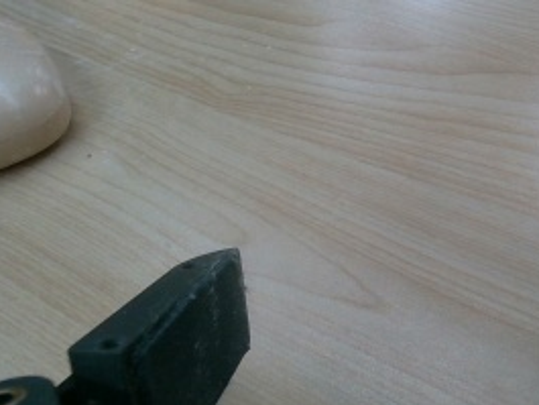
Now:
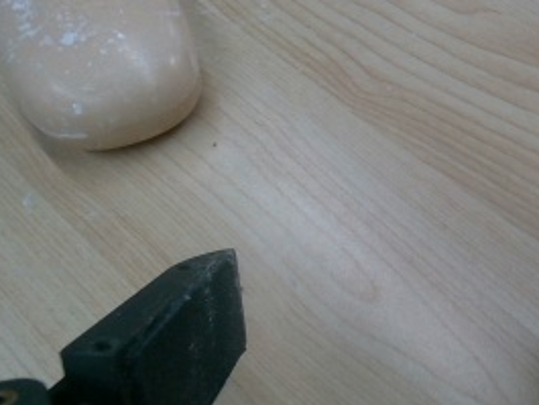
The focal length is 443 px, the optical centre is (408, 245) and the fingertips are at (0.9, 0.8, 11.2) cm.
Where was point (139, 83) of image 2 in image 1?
[0, 104]
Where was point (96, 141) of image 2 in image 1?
out of view
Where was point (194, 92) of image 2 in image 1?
[61, 112]
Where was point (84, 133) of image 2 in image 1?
out of view
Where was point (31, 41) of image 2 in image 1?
out of view
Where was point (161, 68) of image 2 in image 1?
[24, 92]
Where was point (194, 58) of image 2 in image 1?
[60, 87]
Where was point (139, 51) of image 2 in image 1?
out of view
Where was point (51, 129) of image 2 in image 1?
out of view
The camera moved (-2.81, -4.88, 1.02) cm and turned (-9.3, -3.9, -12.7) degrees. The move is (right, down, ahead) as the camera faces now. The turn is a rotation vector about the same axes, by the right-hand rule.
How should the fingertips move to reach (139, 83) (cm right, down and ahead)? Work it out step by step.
Match in image 1: (0, 104)
Lens distortion: small
With the camera's turn undone = (0, 104) rotated by (9.3, 3.9, 12.7) degrees = (71, -57)
Parallax in y = -57 − 83 = -140 px
Pixels from centre = -57 − 245 = -302 px
Depth = (focal length × move down − pixels from centre × move ahead) ÷ parallax = (443 × (-4.88) − (-302) × 1.02) ÷ (-140) = (-2161.84 − (-308.04)) ÷ (-140) = -1853.8 ÷ (-140) = 13.2 cm
Right of the camera = (x − centre x) × depth ÷ focal length = (139 − 408) × 13.2 ÷ 443 = -8.0 cm
Down from the camera = (y − centre y) × depth ÷ focal length = (83 − 245) × 13.2 ÷ 443 = -4.8 cm
Offset = (right, down, depth) − fingertips = (-8.0, -4.8, 13.2) − (0.9, 0.8, 11.2) = (-8.9, -5.6, 2.0) cm
If I closed now, would that point be between the fingertips? no
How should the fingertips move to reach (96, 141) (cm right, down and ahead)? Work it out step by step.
Match in image 1: out of view, so can't triangulate
Estimated depth ≈ 13.5 cm
Right of the camera = (x − centre x) × depth ÷ focal length = (96 − 408) × 13.5 ÷ 443 = -9.5 cm
Down from the camera = (y − centre y) × depth ÷ focal length = (141 − 245) × 13.5 ÷ 443 = -3.2 cm
Offset = (right, down, depth) − fingertips = (-9.5, -3.2, 13.5) − (0.9, 0.8, 11.2) = (-10.4, -4.0, 2.3) cm
If I closed now, would that point be between the fingertips? no
